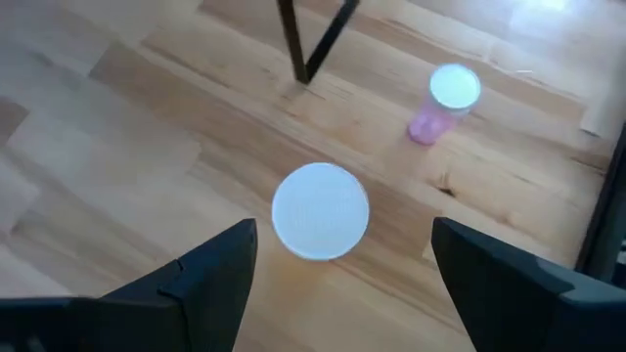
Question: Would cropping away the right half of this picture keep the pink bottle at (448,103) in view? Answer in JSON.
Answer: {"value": "no"}

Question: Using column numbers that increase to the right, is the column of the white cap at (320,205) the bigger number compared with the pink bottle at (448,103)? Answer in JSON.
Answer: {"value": "no"}

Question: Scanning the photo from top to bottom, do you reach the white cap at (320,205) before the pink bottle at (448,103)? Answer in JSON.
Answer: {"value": "no"}

